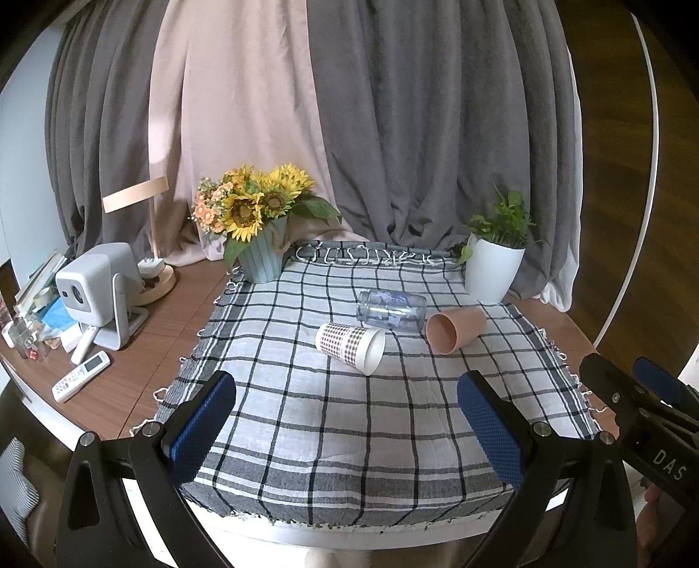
Judging from the image, the checked paper cup at x=352, y=348 is about eleven centimetres long.
Of the pink cup at x=455, y=330 and the checked cloth, the more remote from the camera is the pink cup.
A gripper closing on the checked paper cup at x=352, y=348 needs an opening of about six centimetres.
